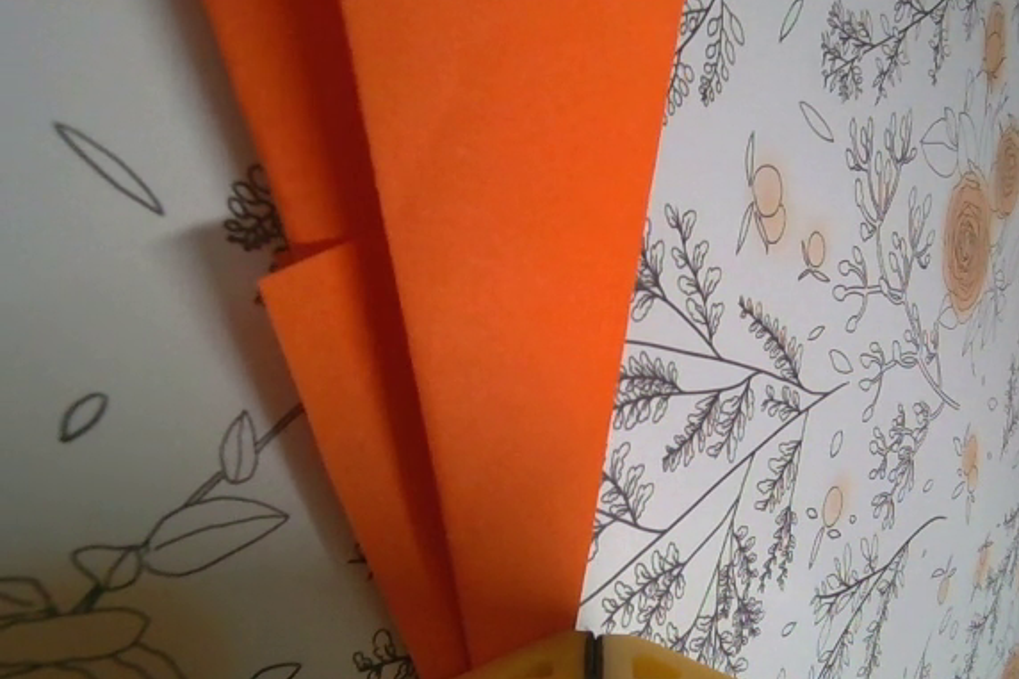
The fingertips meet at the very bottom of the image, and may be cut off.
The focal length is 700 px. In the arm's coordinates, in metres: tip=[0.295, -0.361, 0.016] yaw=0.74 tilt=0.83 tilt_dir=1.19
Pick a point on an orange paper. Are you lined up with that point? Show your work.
Orange paper: at (499, 255)
Going straight down, the gripper lands at: (569, 661)
Error right in the picture ~ -0.020 m
Error up in the picture ~ 0.054 m
Picture right, in the arm's axes = (cos(yaw), sin(yaw)) = (cos(0.74), sin(0.74)) = (0.738, 0.674)
Picture up, in the arm's axes = (-sin(yaw), cos(yaw)) = (-0.674, 0.738)
Move = error right * picture right + error up * picture up = -0.020 * (0.738, 0.674) + 0.054 * (-0.674, 0.738) = (-0.051, 0.026) m
Target = tip + move = (0.295, -0.361) + (-0.051, 0.026) = (0.244, -0.335) m
Distance to move = sqrt((-0.051)**2 + 0.026**2) = 0.057 m
Lined up (within 0.02 m)? 0.057 >= 0.02, so no
